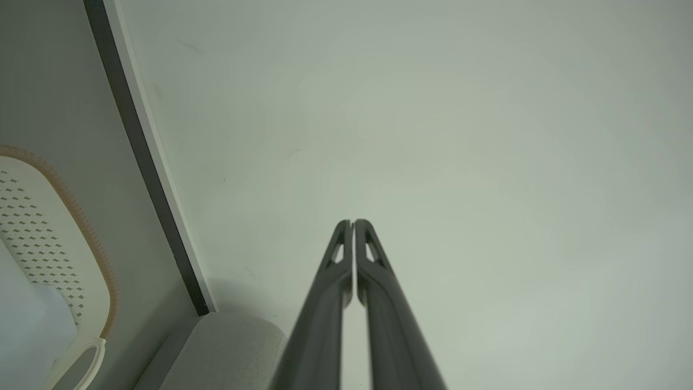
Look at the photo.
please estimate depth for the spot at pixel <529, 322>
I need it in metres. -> 0.845 metres.
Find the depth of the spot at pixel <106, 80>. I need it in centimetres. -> 52.0 centimetres.
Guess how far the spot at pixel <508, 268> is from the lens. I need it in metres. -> 0.750 metres.
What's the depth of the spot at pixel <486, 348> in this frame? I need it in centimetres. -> 91.5 centimetres.
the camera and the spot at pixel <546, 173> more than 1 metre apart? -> No.
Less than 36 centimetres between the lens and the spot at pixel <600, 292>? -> No.
